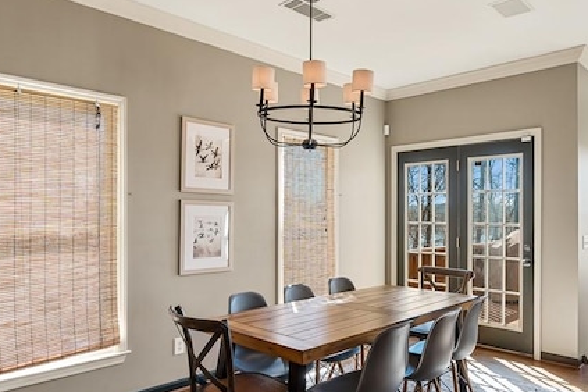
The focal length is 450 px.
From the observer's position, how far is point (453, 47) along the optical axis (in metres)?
3.95

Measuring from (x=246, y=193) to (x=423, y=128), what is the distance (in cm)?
232

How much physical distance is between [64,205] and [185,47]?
1.47 meters

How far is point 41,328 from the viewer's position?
2.93 m

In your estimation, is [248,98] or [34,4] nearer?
[34,4]

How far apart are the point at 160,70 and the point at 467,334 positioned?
9.34 feet

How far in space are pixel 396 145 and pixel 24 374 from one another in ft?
13.7

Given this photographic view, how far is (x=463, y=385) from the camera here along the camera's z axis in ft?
10.3

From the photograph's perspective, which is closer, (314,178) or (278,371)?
(278,371)

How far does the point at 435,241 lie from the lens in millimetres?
4951

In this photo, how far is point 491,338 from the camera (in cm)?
440

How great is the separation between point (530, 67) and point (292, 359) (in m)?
3.68

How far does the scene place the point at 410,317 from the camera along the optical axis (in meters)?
2.51

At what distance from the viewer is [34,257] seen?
9.60 feet

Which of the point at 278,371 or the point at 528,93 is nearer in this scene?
the point at 278,371

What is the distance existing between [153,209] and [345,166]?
89.3 inches

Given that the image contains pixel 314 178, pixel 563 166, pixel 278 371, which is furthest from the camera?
pixel 314 178

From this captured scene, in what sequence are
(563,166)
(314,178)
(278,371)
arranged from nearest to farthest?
1. (278,371)
2. (563,166)
3. (314,178)

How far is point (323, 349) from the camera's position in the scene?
2029mm

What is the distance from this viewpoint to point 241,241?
12.8 feet

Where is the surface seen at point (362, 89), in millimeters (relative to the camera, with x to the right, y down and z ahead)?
(411, -627, 2675)

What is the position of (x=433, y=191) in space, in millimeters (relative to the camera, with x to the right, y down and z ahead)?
(1594, -54, 5007)

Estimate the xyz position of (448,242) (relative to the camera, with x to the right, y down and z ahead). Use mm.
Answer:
(1717, 517, 4819)
